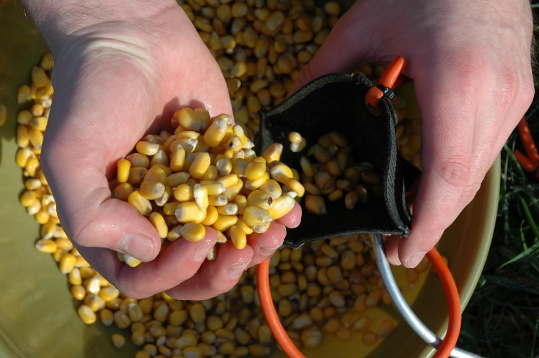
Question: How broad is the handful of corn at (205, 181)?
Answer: 10 cm

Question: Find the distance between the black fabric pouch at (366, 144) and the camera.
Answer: 43 cm

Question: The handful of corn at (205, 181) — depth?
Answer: 37 cm

